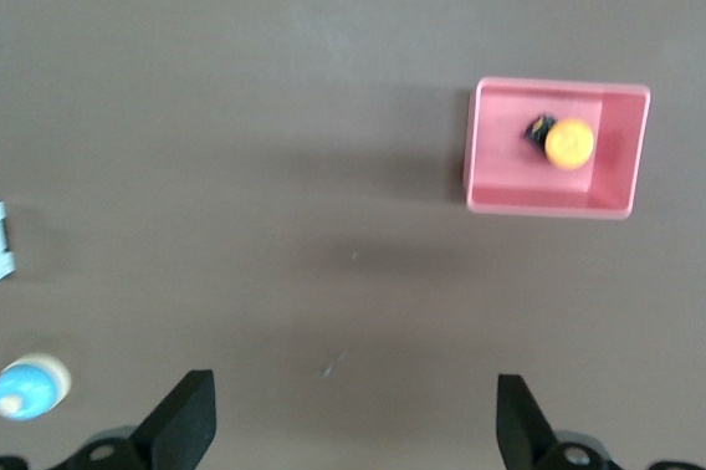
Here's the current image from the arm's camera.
the pink bin, width
a) 11.7in b) 5.9in c) 3.0in d) 23.2in
b)
How wide must the gripper open to fit around the yellow button?
a) 6.7in b) 13.7in c) 1.6in d) 3.2in
c)
Depth of the pink bin from the viewer?
a) 4.3in b) 18.8in c) 9.0in
b)
